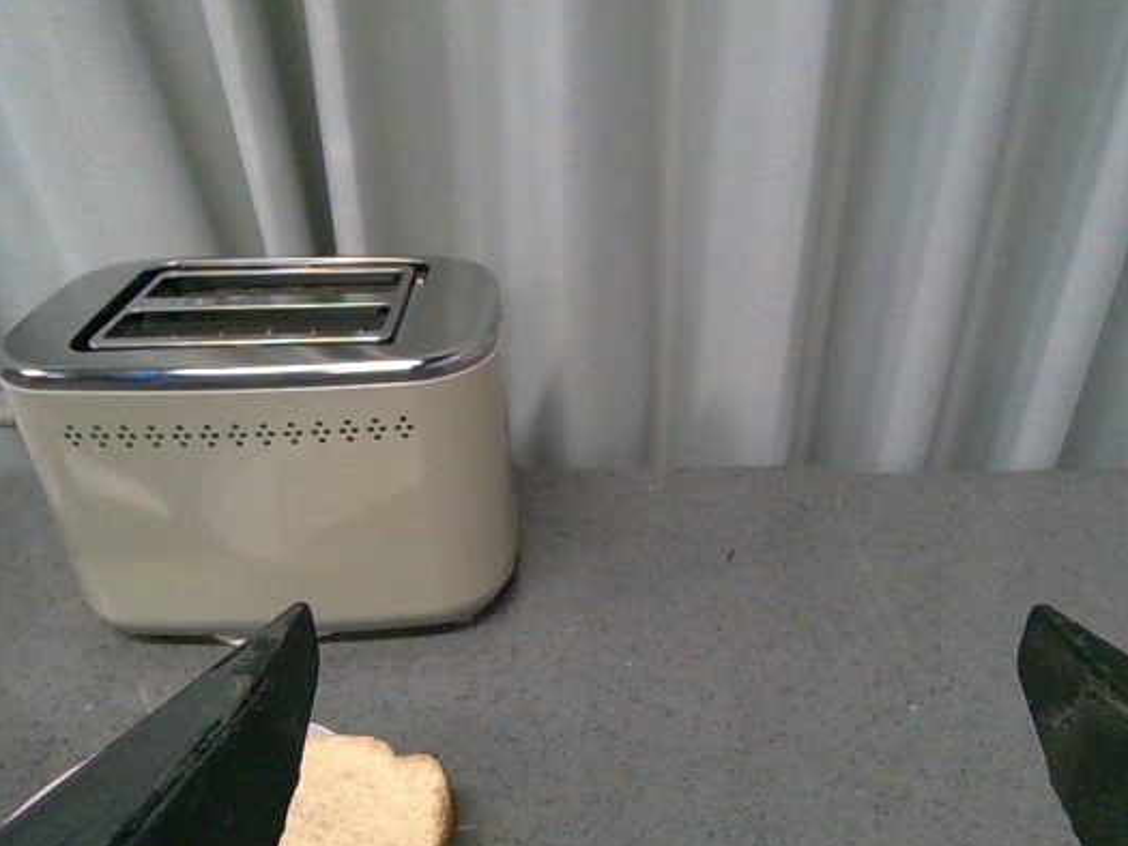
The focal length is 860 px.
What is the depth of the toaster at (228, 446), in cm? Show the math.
Physical size ≈ 23.8 cm
Opposite edges: (29, 452), (508, 440)
Size in the image = √((508 - 29)² + (452 - 440)²) = 479 px
Distance = focal length × physical size / size in the image = 860 × 23.8 / 479 = 42.7 cm
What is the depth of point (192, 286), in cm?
49.9
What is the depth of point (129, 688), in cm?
46.6
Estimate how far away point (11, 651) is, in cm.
49.0
